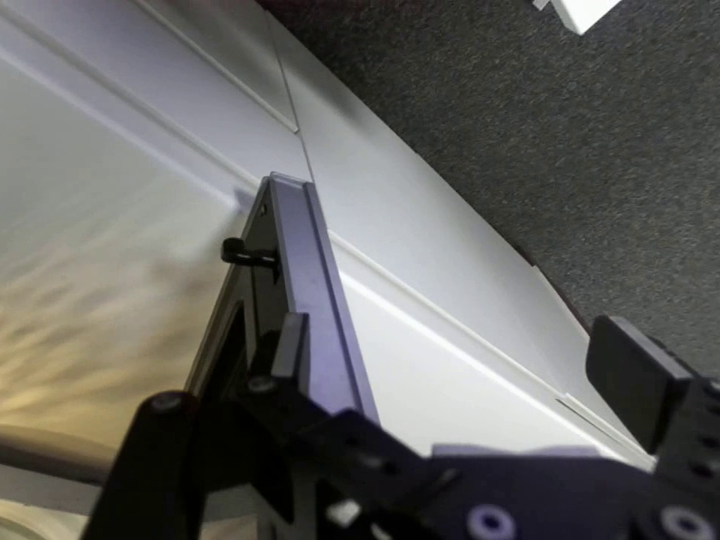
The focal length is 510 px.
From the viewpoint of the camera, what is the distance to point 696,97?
1.459 metres

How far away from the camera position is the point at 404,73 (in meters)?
1.228

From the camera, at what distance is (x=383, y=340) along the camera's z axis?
43.5 centimetres

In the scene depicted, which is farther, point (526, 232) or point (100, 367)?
point (526, 232)

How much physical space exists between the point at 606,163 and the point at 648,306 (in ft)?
2.669

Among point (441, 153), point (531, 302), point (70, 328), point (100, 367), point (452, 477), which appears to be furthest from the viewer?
point (441, 153)

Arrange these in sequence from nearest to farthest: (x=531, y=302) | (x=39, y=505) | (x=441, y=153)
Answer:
(x=39, y=505)
(x=531, y=302)
(x=441, y=153)

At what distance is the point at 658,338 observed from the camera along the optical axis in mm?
2239

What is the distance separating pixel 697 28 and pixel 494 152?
0.572 metres

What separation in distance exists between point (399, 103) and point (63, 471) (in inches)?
42.52

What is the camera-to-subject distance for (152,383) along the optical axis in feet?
1.327

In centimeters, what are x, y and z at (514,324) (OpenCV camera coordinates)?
(22.0, 7.8, 74.0)

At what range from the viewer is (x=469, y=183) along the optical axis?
4.846 feet

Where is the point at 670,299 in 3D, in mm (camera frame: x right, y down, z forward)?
(1232, 117, 2072)

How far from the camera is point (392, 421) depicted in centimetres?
51.8

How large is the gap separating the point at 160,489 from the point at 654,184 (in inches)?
73.17

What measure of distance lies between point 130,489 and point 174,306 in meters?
0.293

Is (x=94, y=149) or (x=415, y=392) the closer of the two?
(x=94, y=149)

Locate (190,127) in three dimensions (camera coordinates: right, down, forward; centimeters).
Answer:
(-11.7, -9.8, 34.9)

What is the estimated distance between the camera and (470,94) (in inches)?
51.23

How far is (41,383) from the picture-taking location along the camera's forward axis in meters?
0.378

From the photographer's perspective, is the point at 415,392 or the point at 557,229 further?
the point at 557,229

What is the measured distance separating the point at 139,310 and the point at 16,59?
0.171 meters
